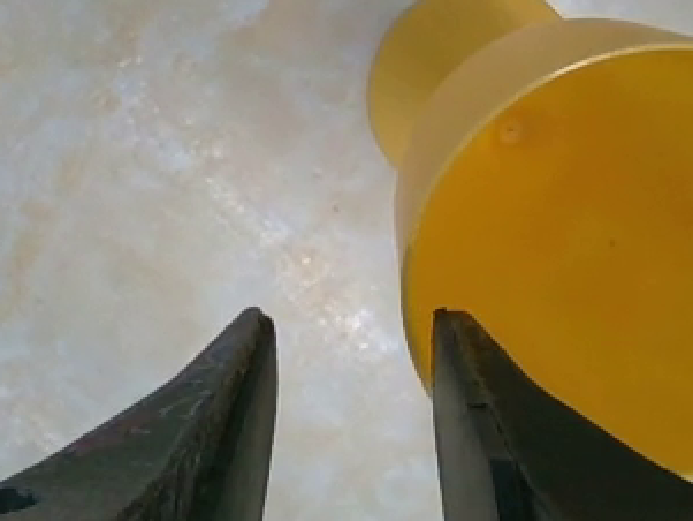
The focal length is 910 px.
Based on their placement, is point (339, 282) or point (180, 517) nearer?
point (180, 517)

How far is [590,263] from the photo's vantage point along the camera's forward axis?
0.20 m

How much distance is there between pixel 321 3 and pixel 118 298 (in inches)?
4.94

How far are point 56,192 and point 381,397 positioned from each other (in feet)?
0.46

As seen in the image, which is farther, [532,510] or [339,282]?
[339,282]

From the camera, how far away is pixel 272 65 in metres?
0.30

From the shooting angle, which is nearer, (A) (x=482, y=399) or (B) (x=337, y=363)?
(A) (x=482, y=399)

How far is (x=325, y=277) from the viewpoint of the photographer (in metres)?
0.33

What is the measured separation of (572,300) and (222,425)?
0.383ft

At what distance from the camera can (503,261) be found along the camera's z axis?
0.20 meters

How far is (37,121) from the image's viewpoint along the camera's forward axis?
300mm

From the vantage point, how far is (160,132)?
0.996 ft

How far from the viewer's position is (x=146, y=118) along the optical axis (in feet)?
0.99

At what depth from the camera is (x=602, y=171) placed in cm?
21.0

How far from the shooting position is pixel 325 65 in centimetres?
29.8

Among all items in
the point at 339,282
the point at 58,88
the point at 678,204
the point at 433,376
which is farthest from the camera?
the point at 339,282

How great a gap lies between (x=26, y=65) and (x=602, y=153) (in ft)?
0.62

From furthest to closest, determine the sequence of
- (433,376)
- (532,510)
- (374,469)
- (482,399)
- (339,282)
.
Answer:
(374,469)
(339,282)
(433,376)
(482,399)
(532,510)

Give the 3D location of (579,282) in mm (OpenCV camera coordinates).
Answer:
(52, 5, 199)

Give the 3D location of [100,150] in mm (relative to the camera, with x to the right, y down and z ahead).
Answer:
(-83, -37, 305)

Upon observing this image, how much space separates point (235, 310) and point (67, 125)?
86 millimetres

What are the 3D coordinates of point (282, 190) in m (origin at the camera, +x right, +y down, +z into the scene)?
(-0.022, -0.025, 0.313)

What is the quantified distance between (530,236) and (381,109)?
0.11 m
